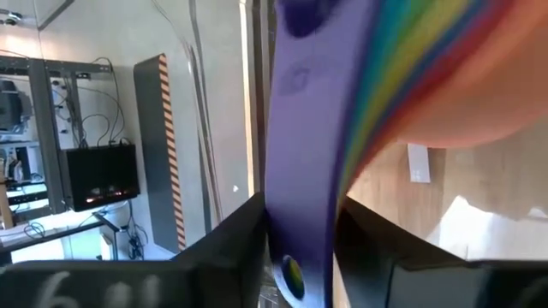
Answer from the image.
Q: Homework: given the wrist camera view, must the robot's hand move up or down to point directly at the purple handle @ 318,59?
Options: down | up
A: up
